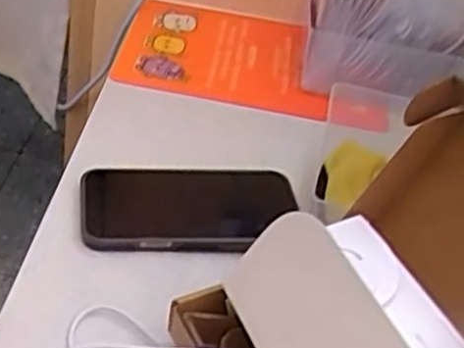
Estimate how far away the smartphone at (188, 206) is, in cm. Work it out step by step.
Edges: (80, 206), (299, 208)
Real size across the line of sight ≈ 16.6 cm
Size in the image = sqrt((299 - 80)^2 + (208 - 206)^2) = 219 px
Focal length ≈ 710 px
Depth = focal length * real size / size in the image = 710 * 16.6 / 219 = 53.8 cm
